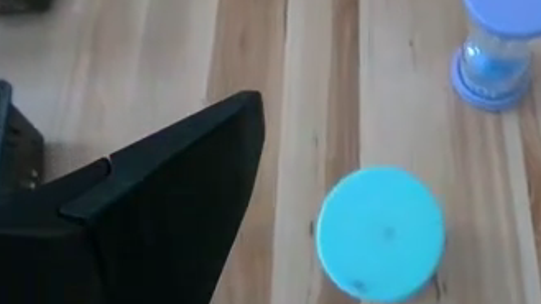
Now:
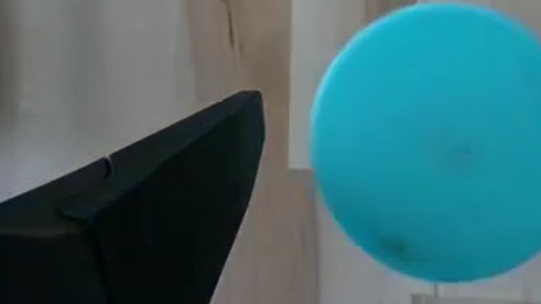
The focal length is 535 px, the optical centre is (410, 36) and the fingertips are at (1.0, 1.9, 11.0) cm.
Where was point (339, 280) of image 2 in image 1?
out of view
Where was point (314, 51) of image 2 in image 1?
[291, 221]
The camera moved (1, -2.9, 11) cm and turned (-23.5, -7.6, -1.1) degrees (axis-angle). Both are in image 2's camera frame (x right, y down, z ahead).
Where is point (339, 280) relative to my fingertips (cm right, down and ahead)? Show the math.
Match in image 1: out of view, so can't triangulate
Depth ≈ 18.3 cm
Right of the camera = (x - centre x) × depth / focal length = (339 - 410) × 18.3 / 535 = -2.4 cm
Down from the camera = (y - centre y) × depth / focal length = (280 - 36) × 18.3 / 535 = 8.3 cm
Offset = (right, down, depth) - fingertips = (-2.4, 8.3, 18.3) - (1.0, 1.9, 11.0) = (-3.4, 6.4, 7.3) cm
Between the fingers? no
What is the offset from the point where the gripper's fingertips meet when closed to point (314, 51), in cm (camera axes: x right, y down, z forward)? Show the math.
Match in image 1: (291, 221)
Lens distortion: small
With the camera's turn undone = (291, 221) rotated by (23.5, 7.6, 1.1) degrees = (368, -8)
Shift in y = -8 - 51 = -59 px
Pixels from centre = -8 - 36 = -44 px
Depth = (focal length × move down - pixels from centre × move ahead) / shift = (535 × (-2.9) - (-44) × 11) / (-59) = (-1551.5 - (-484)) / (-59) = -1067.5 / (-59) = 18.1 cm
Right of the camera = (x - centre x) × depth / focal length = (314 - 410) × 18.1 / 535 = -3.2 cm
Down from the camera = (y - centre y) × depth / focal length = (51 - 36) × 18.1 / 535 = 0.5 cm
Offset = (right, down, depth) - fingertips = (-3.2, 0.5, 18.1) - (1.0, 1.9, 11.0) = (-4.2, -1.4, 7.1) cm
Between the fingers? no
